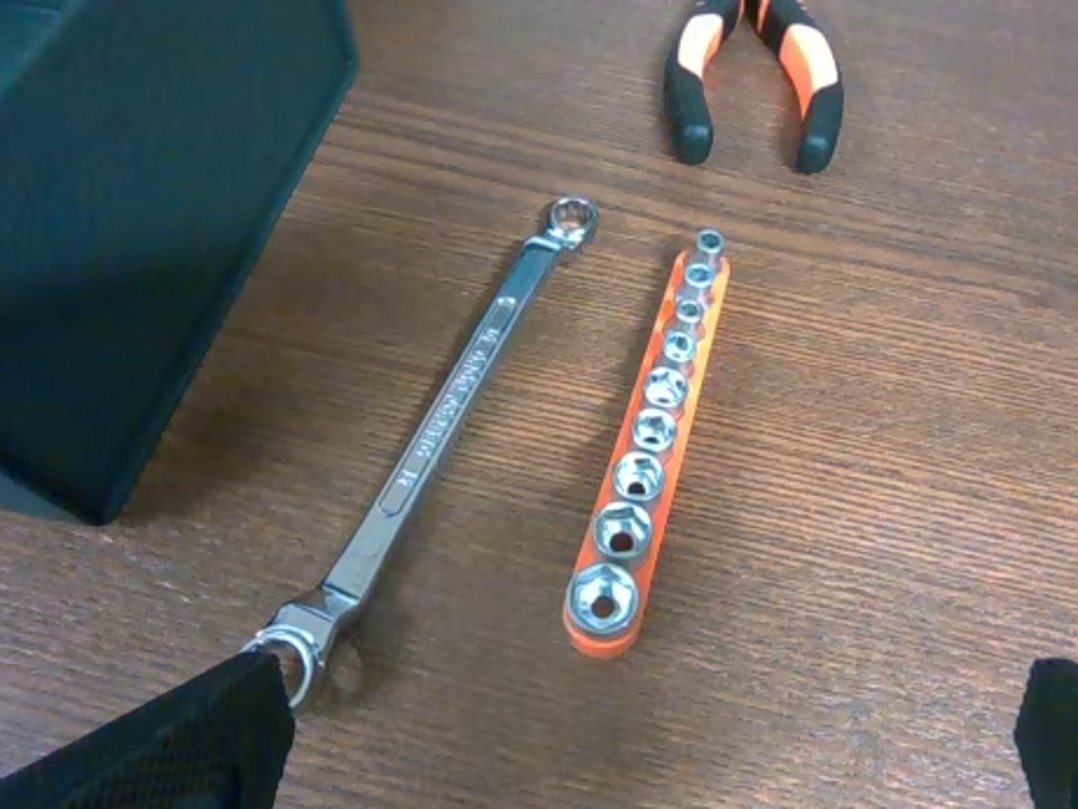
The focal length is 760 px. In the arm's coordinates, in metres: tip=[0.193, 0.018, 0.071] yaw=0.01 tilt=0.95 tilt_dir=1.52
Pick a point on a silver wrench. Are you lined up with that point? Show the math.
Silver wrench: pixel (314, 618)
Where the gripper would land if it went straight down: (621, 764)
Gap right in the picture ≈ -0.070 m
Gap up in the picture ≈ 0.028 m
Picture right, in the arm's axes = (cos(yaw), sin(yaw)) = (cos(0.01), sin(0.01)) = (1.000, 0.010)
Picture up, in the arm's axes = (-sin(yaw), cos(yaw)) = (-0.010, 1.000)
Move = gap right × picture right + gap up × picture up = -0.070 × (1.000, 0.010) + 0.028 × (-0.010, 1.000) = (-0.070, 0.027) m
Goal = tip + move = (0.193, 0.018) + (-0.070, 0.027) = (0.123, 0.045) m
Distance to move = √((-0.070)² + 0.027²) = 0.075 m
Lined up (within 0.02 m)? 0.075 ≥ 0.02, so no
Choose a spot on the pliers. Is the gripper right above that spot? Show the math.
Pliers: pixel (791, 36)
Where the gripper would land if it went straight down: (621, 764)
Gap right in the picture ≈ 0.054 m
Gap up in the picture ≈ 0.242 m
Picture right, in the arm's axes = (cos(yaw), sin(yaw)) = (cos(0.01), sin(0.01)) = (1.000, 0.010)
Picture up, in the arm's axes = (-sin(yaw), cos(yaw)) = (-0.010, 1.000)
Move = gap right × picture right + gap up × picture up = 0.054 × (1.000, 0.010) + 0.242 × (-0.010, 1.000) = (0.052, 0.243) m
Goal = tip + move = (0.193, 0.018) + (0.052, 0.243) = (0.245, 0.261) m
Distance to move = √(0.052² + 0.243²) = 0.249 m
Lined up (within 0.02 m)? 0.249 ≥ 0.02, so no
